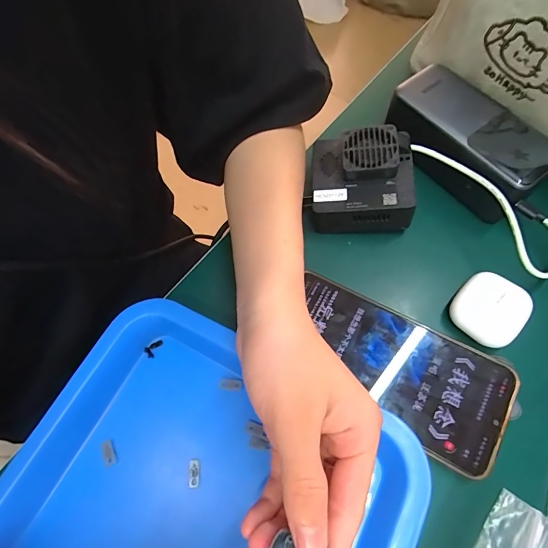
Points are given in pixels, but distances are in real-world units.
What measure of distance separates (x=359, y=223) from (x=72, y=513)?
0.933ft

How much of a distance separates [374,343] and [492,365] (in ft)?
0.250

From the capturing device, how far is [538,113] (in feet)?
0.902

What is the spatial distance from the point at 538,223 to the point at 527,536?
8.12 inches

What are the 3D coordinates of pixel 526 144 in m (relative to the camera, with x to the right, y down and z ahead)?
(0.217, -0.111, 0.308)

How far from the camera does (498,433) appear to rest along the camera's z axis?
0.222 meters

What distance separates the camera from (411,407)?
234 mm

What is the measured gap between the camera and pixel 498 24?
258mm

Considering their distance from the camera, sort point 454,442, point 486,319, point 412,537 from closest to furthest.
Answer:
point 412,537, point 454,442, point 486,319

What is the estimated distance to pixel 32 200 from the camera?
0.626 feet

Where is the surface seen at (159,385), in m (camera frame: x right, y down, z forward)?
(-0.083, 0.081, 0.260)

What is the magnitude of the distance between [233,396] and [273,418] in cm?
8.9

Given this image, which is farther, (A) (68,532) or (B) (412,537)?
(A) (68,532)

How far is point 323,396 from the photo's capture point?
16.3cm

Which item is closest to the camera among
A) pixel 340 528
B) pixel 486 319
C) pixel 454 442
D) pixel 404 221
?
pixel 340 528

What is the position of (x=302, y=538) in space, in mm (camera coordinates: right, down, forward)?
(12, 109, 148)

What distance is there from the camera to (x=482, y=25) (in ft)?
0.870

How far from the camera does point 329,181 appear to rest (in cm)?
28.0

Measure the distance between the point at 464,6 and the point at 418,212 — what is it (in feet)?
0.506

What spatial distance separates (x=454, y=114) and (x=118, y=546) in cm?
38.0

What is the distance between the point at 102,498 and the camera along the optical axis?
232mm

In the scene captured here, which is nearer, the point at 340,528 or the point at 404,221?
the point at 340,528

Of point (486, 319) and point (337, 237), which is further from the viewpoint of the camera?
point (337, 237)
